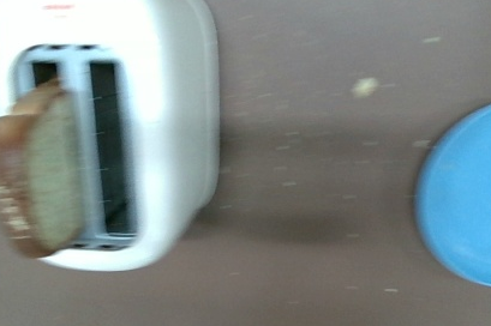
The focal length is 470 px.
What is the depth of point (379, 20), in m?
0.436
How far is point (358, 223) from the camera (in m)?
0.497
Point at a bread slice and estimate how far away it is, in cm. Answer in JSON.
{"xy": [35, 189], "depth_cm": 28.2}
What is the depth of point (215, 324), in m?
0.551
